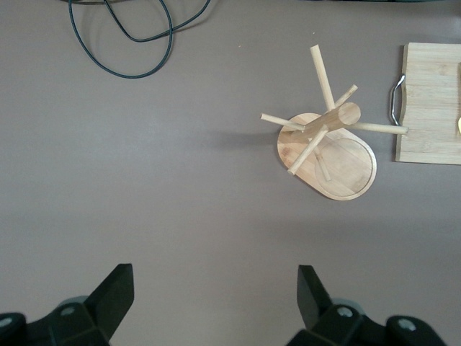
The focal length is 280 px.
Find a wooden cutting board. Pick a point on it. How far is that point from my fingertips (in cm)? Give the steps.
Where the fingertips would meet: pixel (215, 281), depth ~ 16.4 cm
Wooden cutting board: pixel (431, 95), depth ~ 56.0 cm
Ahead = object depth - fingertip depth = 56.0 - 16.4 = 39.6 cm
Right of the fingertips ~ 41.2 cm
Down from the fingertips ~ -22.5 cm
Total distance = sqrt(ahead**2 + right**2 + down**2) = sqrt(39.6**2 + 41.2**2 + (-22.5)**2) = 61.4 cm
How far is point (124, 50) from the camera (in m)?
0.590
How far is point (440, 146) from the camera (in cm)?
56.5
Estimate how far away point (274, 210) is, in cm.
59.7
